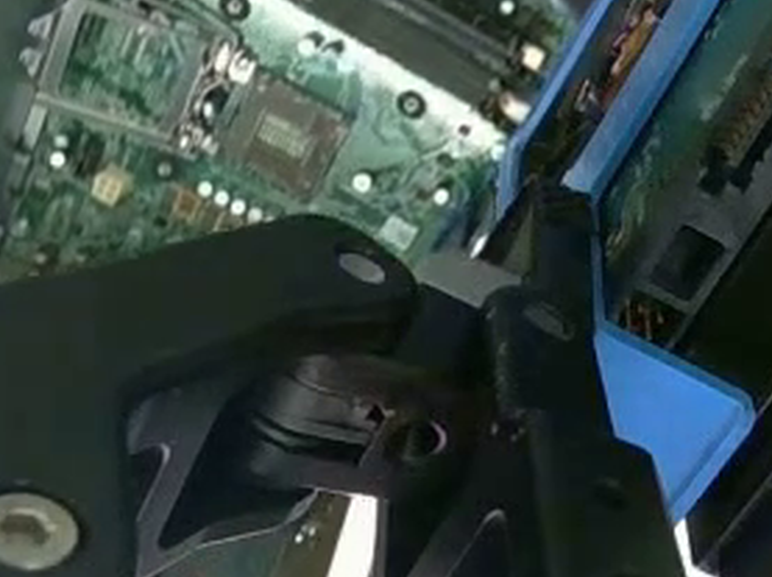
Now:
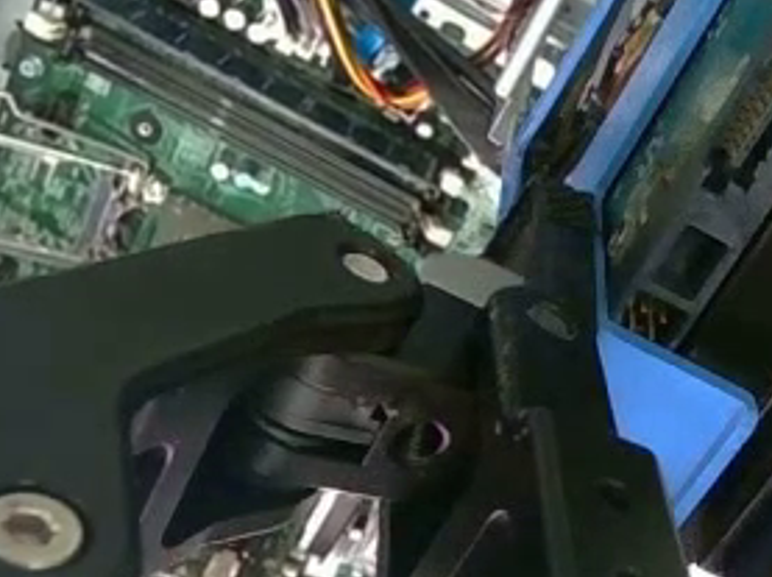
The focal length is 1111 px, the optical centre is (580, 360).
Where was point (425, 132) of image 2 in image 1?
[507, 8]
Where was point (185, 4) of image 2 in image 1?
out of view
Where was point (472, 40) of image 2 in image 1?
out of view
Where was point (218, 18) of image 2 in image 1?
out of view
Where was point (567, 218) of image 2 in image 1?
on the gripper
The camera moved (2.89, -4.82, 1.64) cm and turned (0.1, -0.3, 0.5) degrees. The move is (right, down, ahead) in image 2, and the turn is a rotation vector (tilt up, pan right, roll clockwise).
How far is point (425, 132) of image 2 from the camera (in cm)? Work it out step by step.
In image 1: (507, 8)
Lens distortion: small
Corrected for the turn = (507, 8) rotated by (-0.1, 0.3, -0.5) degrees = (510, 11)
Shift in y = 11 - 132 = -121 px
Pixels from centre = 11 - 360 = -349 px
Depth = (focal length · move down - pixels from centre · move ahead) / shift = (1111 · (-4.82) - (-349) · 1.64) / (-121) = (-5355.02 - (-572.36)) / (-121) = -4782.66 / (-121) = 39.5 cm
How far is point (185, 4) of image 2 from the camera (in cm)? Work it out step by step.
In image 1: out of view, so can't triangulate
Estimated depth ≈ 37.5 cm
